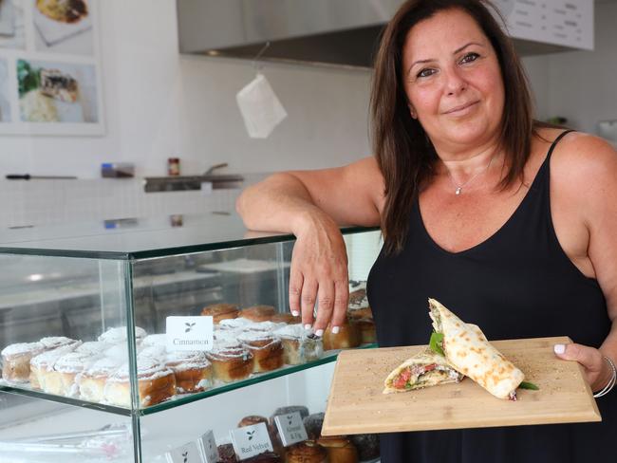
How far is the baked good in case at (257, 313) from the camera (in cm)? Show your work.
Endpoints: (238, 313), (276, 313)
Physical size ≈ 8.6 cm
Size in the image = 276 - 238 = 38 px
Focal length ≈ 810 px
Distance from the camera = focal length * physical size / size in the image = 810 * 8.6 / 38 = 183.3 cm
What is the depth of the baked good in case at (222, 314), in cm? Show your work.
Endpoints: (202, 315), (235, 305)
Physical size ≈ 7.5 cm
Size in the image = sqrt((235 - 202)^2 + (315 - 305)^2) = 34 px
Distance from the camera = focal length * physical size / size in the image = 810 * 7.5 / 34 = 178.7 cm
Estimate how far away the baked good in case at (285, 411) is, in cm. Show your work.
Endpoints: (270, 417), (308, 410)
Physical size ≈ 10.4 cm
Size in the image = sqrt((308 - 270)^2 + (417 - 410)^2) = 39 px
Distance from the camera = focal length * physical size / size in the image = 810 * 10.4 / 39 = 216.0 cm
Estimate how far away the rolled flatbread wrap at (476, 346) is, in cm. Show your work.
Endpoints: (429, 307), (515, 396)
Physical size ≈ 19.9 cm
Size in the image = sqrt((515 - 429)^2 + (396 - 307)^2) = 124 px
Distance from the camera = focal length * physical size / size in the image = 810 * 19.9 / 124 = 130.0 cm
